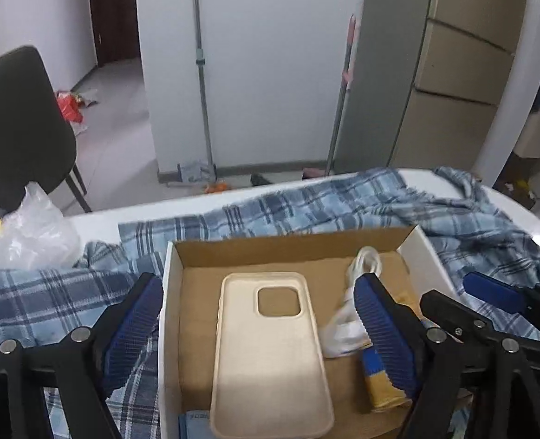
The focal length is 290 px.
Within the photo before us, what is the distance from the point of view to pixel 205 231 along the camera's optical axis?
0.292 metres

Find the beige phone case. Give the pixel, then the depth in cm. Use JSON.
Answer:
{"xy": [271, 355], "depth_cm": 18.6}

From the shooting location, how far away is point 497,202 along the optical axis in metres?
0.378

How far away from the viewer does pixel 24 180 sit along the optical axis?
665 mm

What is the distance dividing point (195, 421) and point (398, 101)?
1.070 meters

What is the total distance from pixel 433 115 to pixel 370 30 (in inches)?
17.82

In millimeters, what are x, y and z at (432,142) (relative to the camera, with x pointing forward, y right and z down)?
(959, 640, -287)

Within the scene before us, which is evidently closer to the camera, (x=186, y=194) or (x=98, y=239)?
(x=98, y=239)

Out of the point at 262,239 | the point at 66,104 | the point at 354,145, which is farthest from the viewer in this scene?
the point at 66,104

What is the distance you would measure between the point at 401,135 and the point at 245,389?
39.28 inches

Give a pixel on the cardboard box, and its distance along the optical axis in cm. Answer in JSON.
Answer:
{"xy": [289, 245], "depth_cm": 25.5}

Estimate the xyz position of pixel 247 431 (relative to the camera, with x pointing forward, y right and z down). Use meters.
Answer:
(0.132, -0.012, 0.124)

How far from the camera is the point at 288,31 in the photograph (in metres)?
0.998

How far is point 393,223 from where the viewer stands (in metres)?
0.309

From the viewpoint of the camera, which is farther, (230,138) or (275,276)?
(230,138)

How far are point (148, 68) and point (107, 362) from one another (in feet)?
4.049

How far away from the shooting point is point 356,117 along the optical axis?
1236 millimetres

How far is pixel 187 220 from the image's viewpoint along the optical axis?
29.8 centimetres

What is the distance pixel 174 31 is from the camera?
2.979 ft
